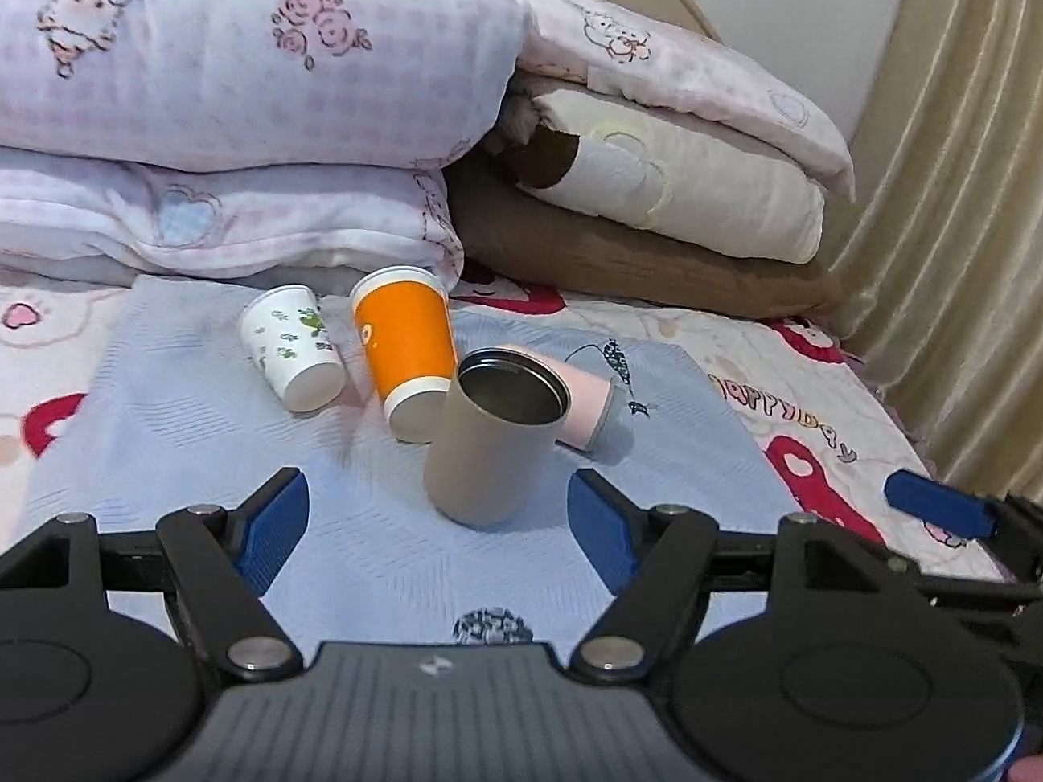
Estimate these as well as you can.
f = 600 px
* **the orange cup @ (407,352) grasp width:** 7.0cm
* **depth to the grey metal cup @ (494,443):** 35.3cm
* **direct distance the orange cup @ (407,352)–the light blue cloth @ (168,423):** 18.8cm
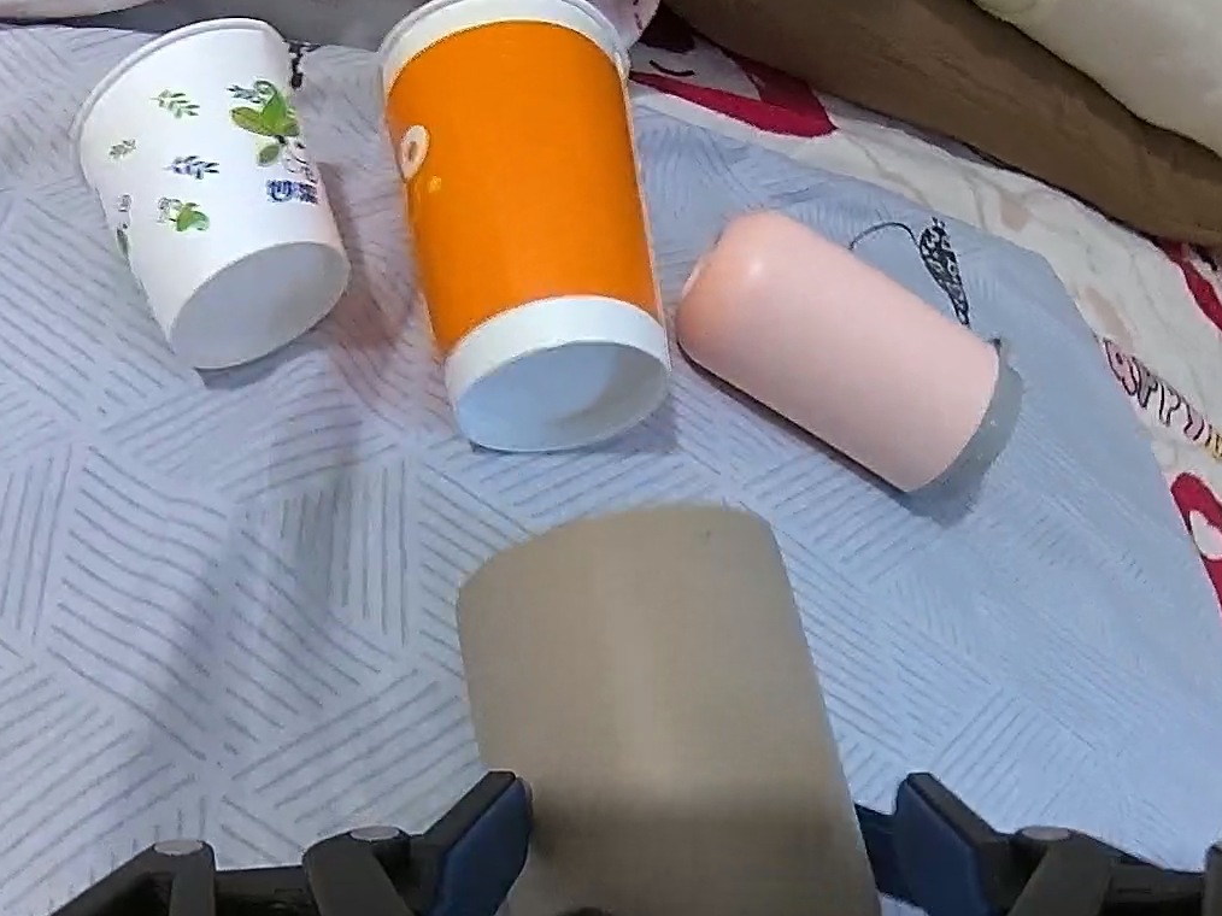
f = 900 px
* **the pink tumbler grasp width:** 6.1cm
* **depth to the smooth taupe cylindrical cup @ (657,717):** 14.6cm
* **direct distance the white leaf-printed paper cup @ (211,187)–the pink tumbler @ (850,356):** 19.7cm
